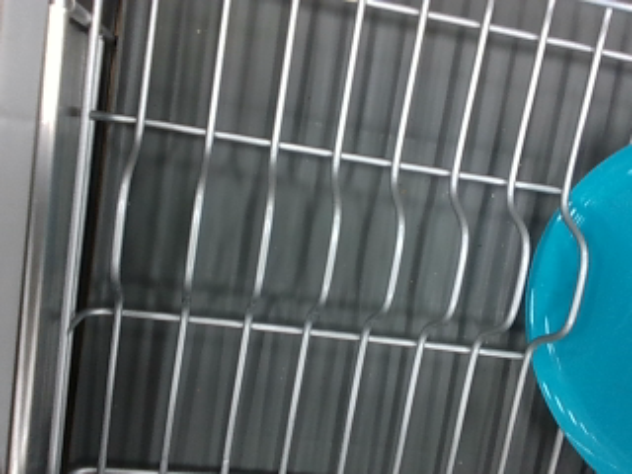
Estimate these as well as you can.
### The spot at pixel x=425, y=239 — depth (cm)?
about 32.9 cm

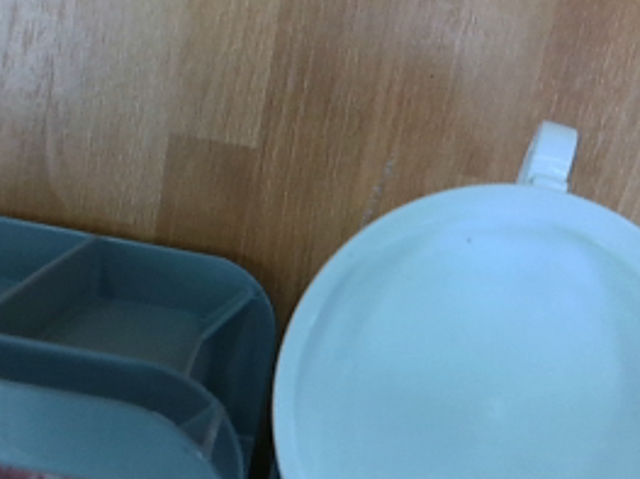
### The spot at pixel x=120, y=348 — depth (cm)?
about 19.2 cm

